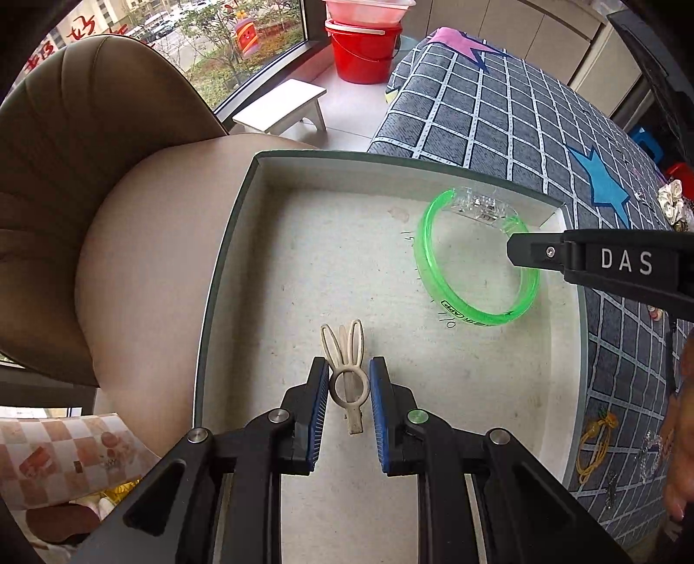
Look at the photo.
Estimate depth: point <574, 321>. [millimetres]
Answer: 124 mm
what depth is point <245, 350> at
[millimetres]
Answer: 142 mm
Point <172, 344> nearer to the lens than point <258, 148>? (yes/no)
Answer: yes
